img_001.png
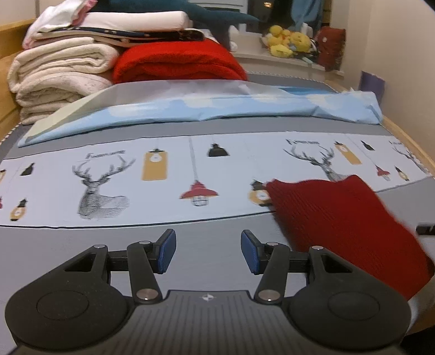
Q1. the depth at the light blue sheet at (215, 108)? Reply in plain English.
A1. It's 0.778m away.

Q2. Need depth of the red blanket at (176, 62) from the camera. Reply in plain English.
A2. Estimated at 0.727m.

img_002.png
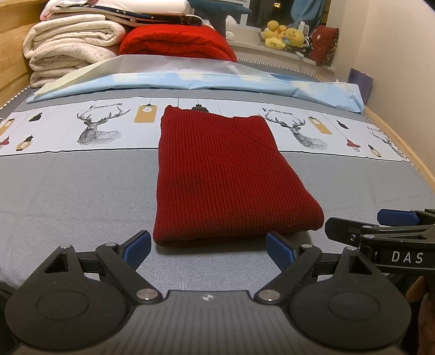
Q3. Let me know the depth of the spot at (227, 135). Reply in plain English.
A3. Estimated at 0.393m.

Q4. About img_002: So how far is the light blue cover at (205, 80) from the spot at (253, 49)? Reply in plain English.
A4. Best guess: 0.782m.

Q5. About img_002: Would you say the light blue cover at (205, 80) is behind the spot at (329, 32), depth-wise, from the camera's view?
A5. no

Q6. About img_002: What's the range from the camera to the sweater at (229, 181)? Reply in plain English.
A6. About 0.307m from the camera.

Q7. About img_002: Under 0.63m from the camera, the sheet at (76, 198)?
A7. yes

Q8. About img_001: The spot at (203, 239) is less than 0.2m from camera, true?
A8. no

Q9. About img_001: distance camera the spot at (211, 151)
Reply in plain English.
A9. The depth is 0.583m.

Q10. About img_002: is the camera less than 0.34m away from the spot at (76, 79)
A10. no

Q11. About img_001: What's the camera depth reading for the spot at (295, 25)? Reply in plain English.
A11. The camera is 1.547m from the spot at (295, 25).

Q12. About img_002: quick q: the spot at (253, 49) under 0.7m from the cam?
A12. no

